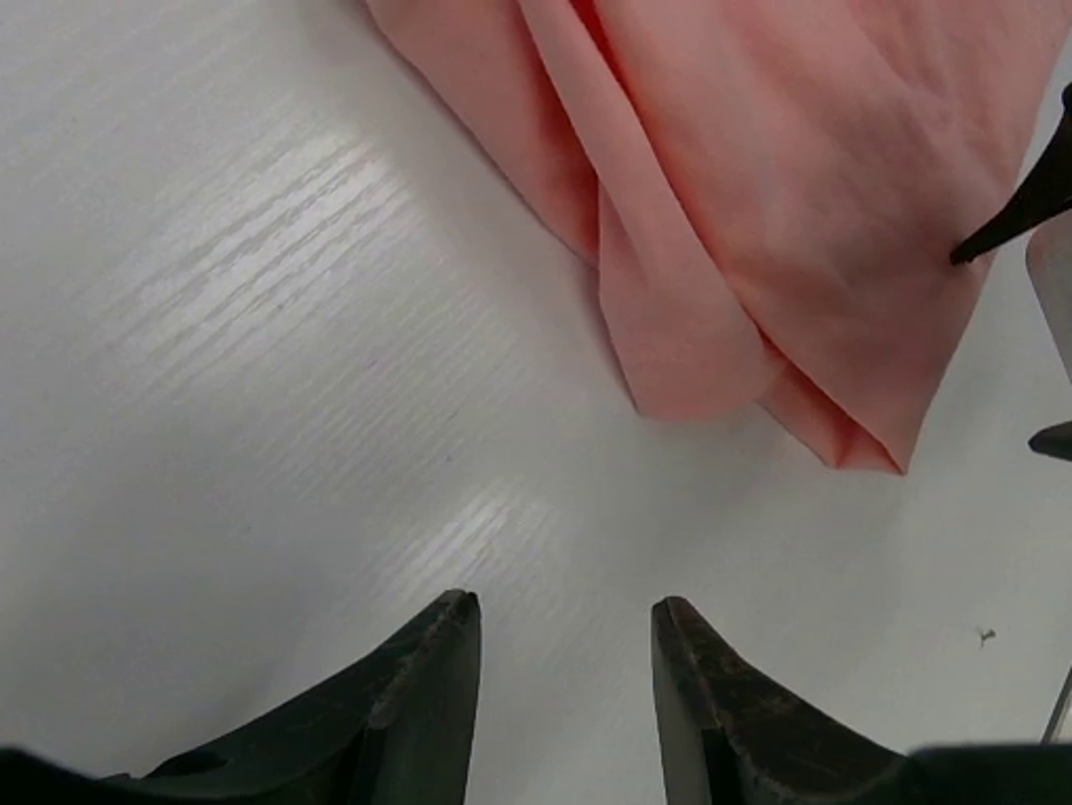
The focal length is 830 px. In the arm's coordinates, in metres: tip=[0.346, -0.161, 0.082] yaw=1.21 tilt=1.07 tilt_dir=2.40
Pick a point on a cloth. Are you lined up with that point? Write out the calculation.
Cloth: pixel (769, 169)
Where the gripper would land if lowered straight down: (421, 598)
Error right in the picture: about 0.094 m
Error up in the picture: about 0.123 m
Picture right, in the arm's axes = (cos(yaw), sin(yaw)) = (cos(1.21), sin(1.21)) = (0.353, 0.936)
Picture up, in the arm's axes = (-sin(yaw), cos(yaw)) = (-0.936, 0.353)
Move = error right * picture right + error up * picture up = 0.094 * (0.353, 0.936) + 0.123 * (-0.936, 0.353) = (-0.082, 0.131) m
Target = tip + move = (0.346, -0.161) + (-0.082, 0.131) = (0.264, -0.030) m
Distance to move = sqrt((-0.082)^2 + 0.131^2) = 0.155 m
Lined up (within 0.02 m)? 0.155 >= 0.02, so no
